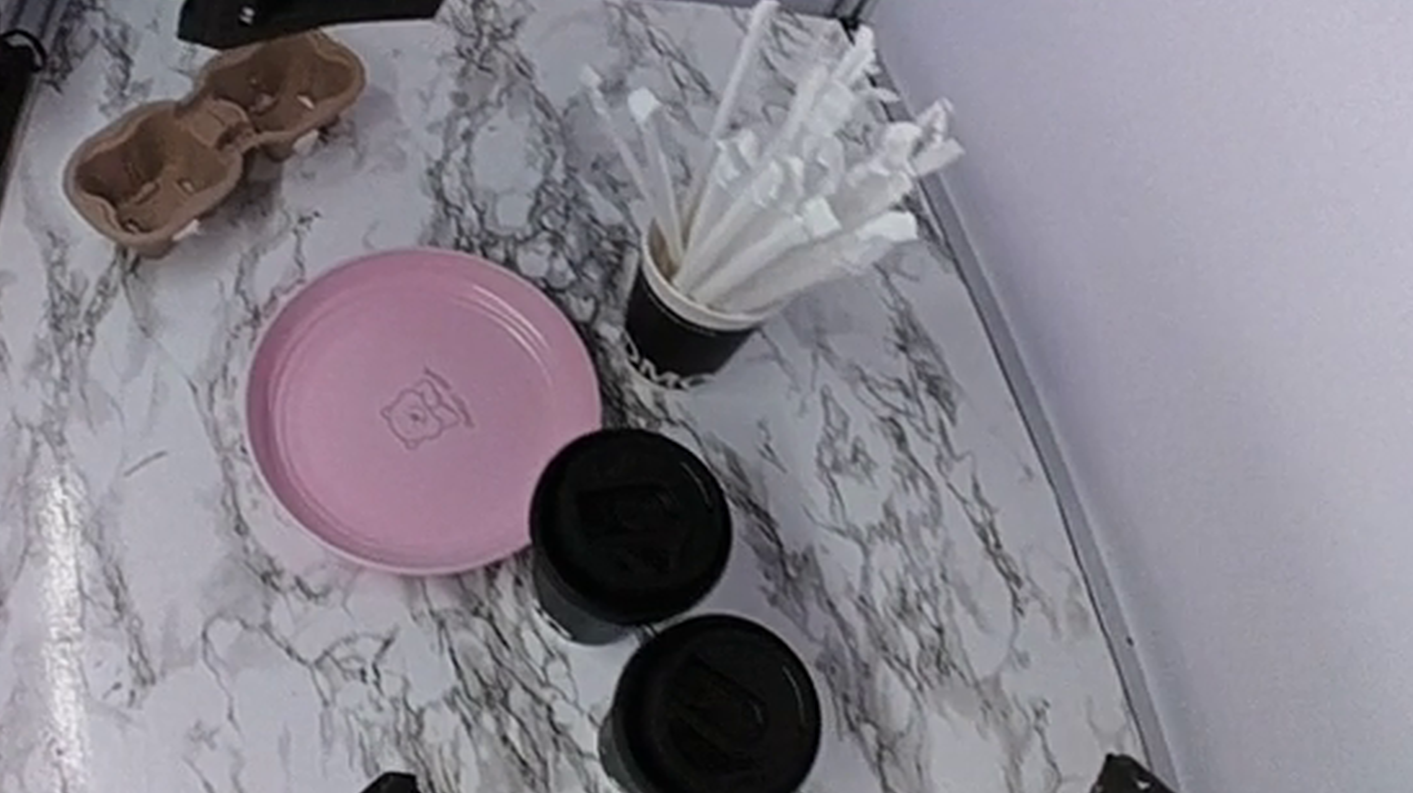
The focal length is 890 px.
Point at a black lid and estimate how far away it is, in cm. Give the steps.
Position in the image: (631, 520)
Endpoints: (588, 437), (676, 613)
Span in pixels = √((676 - 588)² + (613 - 437)²) = 197 px
True span ≈ 8.3 cm
Depth = focal length × true span / span in pixels = 890 × 8.3 / 197 = 37.5 cm
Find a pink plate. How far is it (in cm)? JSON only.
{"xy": [419, 381], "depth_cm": 48.4}
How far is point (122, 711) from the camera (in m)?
0.338
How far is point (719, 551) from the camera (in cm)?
37.7
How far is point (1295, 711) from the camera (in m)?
0.461
